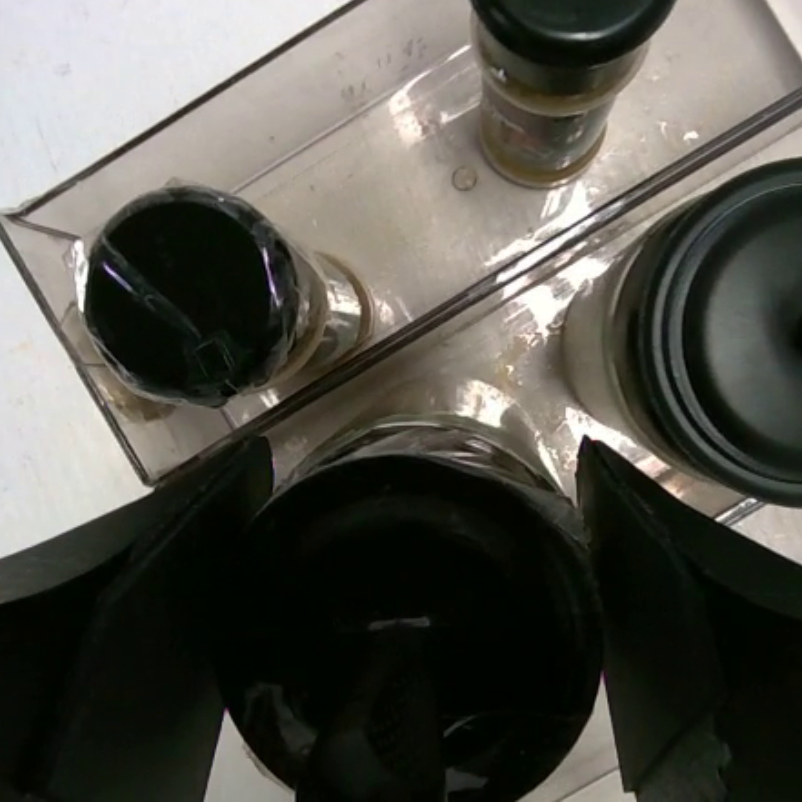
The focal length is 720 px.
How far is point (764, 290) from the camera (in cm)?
12.0
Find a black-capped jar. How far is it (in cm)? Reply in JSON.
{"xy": [206, 310], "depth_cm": 13.0}
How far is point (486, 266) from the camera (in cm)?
23.6
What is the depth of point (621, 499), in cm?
11.0
